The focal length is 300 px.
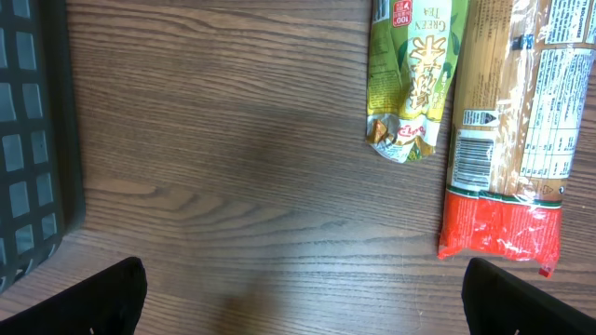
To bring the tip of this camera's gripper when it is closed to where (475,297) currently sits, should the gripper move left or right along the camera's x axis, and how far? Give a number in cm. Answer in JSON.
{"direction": "right", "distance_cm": 5.0}

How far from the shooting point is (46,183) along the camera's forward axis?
0.845ft

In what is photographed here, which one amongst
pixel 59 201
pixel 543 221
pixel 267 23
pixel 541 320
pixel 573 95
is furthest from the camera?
pixel 59 201

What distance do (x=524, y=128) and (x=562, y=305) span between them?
17.2 centimetres

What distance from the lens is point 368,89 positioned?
244 mm

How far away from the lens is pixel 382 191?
26.6 centimetres

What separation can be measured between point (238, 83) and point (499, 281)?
0.24 m

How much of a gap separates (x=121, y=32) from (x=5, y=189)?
0.15 m

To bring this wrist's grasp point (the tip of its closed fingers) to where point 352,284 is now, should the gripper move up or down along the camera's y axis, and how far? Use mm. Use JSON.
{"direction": "down", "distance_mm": 78}

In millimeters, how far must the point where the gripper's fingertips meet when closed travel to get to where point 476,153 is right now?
181

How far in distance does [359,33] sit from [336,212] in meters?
0.15

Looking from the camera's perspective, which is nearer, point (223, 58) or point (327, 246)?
point (223, 58)

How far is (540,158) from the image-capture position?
0.20 meters

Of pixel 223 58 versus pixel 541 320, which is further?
pixel 223 58

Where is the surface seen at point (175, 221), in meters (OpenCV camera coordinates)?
(-0.125, 0.053, 0.304)

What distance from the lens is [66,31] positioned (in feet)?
0.89

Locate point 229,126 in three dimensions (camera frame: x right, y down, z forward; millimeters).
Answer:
(-63, -38, 271)

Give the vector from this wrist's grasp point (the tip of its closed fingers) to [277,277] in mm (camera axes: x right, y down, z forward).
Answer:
(-22, 75, 207)

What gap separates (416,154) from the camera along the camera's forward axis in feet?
0.74

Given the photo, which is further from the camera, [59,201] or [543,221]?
[59,201]

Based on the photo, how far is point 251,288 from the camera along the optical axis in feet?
1.01

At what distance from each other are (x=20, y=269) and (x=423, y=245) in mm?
337

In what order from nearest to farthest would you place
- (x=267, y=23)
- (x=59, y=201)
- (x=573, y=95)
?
1. (x=573, y=95)
2. (x=267, y=23)
3. (x=59, y=201)

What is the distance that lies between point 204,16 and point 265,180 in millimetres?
150

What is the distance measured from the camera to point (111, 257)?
1.071 feet

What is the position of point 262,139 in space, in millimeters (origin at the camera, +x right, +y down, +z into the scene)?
(-33, -27, 270)

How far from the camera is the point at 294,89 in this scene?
0.26 metres
